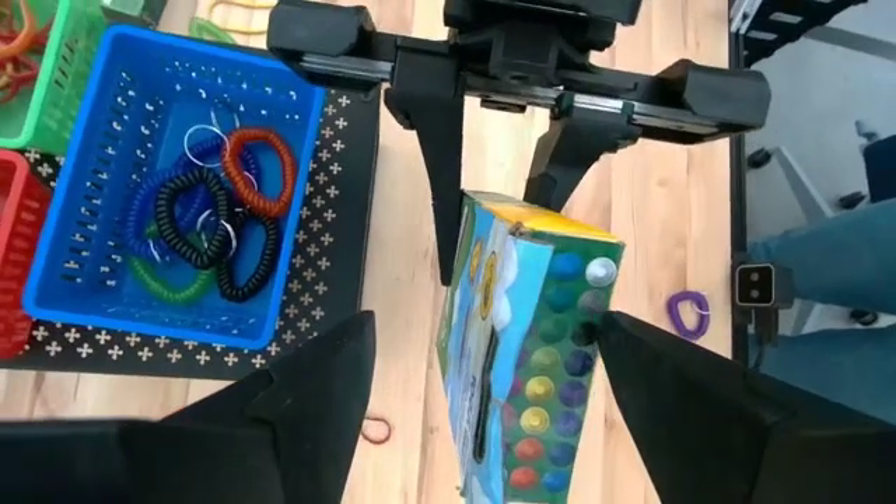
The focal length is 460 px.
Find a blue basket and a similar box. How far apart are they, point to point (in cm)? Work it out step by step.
Blue basket: at (165, 77), depth: about 26.0 cm
Similar box: at (536, 261), depth: about 9.4 cm
Offset across the image: about 21.1 cm
Depth offset = 26.0 - 9.4 = 16.6 cm
Distance = sqrt(offset across the image^2 + depth offset^2) = sqrt(21.1^2 + 16.6^2) = 26.8 cm
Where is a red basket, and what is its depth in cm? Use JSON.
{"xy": [25, 196], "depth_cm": 21.9}
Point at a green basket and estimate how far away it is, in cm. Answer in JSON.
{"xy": [38, 114], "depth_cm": 22.1}
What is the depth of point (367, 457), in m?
0.41
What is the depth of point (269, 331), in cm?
22.5
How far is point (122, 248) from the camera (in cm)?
25.8
